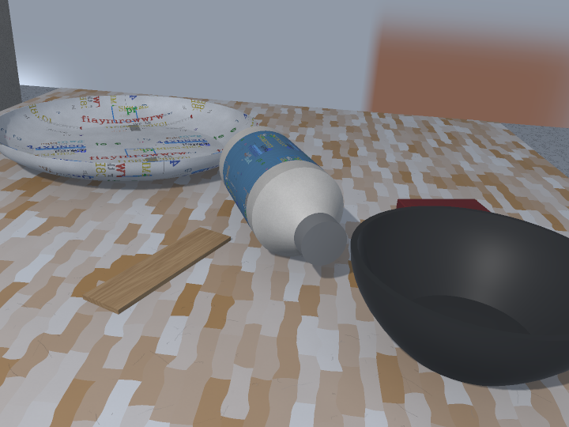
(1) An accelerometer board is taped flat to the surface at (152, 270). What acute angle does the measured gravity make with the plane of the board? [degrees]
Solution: approx. 90 degrees
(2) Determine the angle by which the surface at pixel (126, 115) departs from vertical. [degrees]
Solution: approx. 63 degrees
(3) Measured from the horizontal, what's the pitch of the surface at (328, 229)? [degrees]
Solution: approx. 90 degrees
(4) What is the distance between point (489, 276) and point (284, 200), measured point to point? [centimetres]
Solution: approx. 14 cm
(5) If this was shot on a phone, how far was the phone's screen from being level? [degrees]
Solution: approx. 66 degrees
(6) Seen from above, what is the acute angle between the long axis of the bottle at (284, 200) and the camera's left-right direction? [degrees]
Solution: approx. 72 degrees
